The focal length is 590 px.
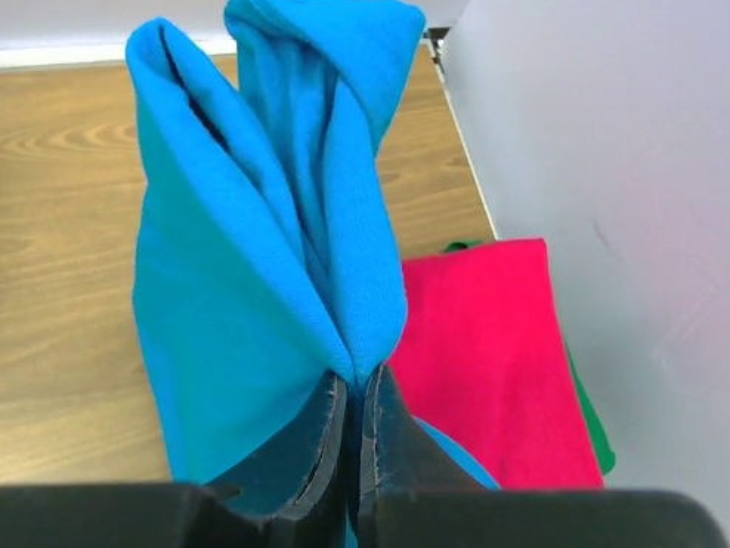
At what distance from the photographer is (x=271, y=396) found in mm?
153

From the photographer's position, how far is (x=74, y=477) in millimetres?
372

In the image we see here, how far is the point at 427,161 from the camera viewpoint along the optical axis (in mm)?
529

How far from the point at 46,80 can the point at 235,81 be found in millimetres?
142

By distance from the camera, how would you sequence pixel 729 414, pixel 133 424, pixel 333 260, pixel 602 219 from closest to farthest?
pixel 333 260 → pixel 729 414 → pixel 133 424 → pixel 602 219

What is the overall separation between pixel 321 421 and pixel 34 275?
37.7 centimetres

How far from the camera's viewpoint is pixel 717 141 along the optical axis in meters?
0.333

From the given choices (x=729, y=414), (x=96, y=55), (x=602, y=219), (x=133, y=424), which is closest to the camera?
(x=729, y=414)

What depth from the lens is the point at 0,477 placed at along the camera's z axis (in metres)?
0.361

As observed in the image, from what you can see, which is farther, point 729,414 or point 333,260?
point 729,414

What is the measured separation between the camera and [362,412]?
0.108 metres

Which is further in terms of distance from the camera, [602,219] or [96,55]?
[96,55]

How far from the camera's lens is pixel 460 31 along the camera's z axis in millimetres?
549

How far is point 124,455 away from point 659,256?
380 mm

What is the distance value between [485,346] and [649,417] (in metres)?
0.135

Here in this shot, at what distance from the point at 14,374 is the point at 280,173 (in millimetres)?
326

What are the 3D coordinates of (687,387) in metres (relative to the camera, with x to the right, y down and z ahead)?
(0.218, 0.077, 0.382)

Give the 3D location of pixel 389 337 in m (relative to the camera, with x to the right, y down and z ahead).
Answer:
(0.006, 0.015, 0.135)

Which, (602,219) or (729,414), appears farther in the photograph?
(602,219)

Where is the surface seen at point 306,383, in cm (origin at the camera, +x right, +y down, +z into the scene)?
(-1.4, 2.7, 14.2)

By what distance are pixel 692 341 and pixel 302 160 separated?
327 mm

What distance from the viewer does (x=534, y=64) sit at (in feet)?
1.523

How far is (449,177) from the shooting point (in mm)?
530
